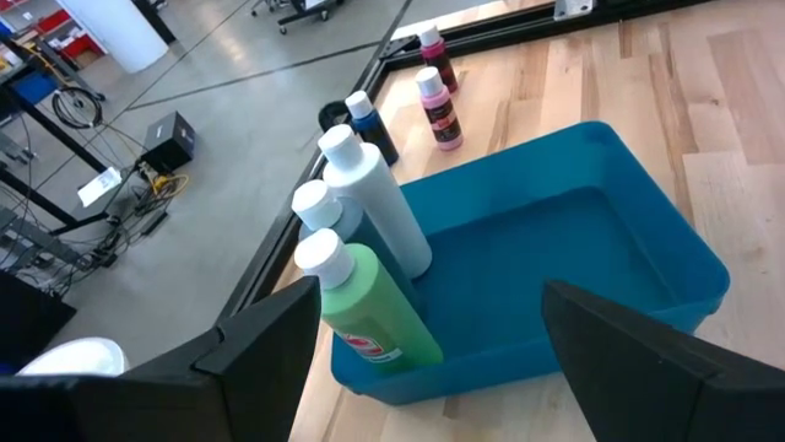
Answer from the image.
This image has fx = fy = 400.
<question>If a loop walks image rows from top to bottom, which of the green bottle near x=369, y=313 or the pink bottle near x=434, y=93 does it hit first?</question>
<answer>The pink bottle</answer>
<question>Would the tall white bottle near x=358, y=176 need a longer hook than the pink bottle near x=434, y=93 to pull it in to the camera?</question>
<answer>No</answer>
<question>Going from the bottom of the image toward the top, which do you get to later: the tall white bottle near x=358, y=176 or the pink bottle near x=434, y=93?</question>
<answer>The pink bottle</answer>
